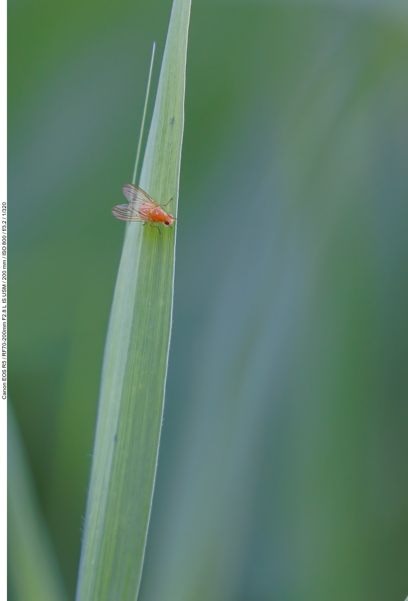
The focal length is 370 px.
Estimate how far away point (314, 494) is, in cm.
6.1
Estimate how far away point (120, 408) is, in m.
0.037
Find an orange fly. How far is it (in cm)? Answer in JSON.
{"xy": [142, 208], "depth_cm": 4.8}
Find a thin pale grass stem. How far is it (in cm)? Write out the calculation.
Location: (144, 116)
Endpoints: (133, 183), (154, 41)
Size in the image = sqrt((154 - 133)^2 + (183 - 41)^2) = 144 px
Actual size ≈ 1.8 cm
Distance = focal length * actual size / size in the image = 370 * 1.8 / 144 = 4.6 cm
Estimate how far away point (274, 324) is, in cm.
6.6
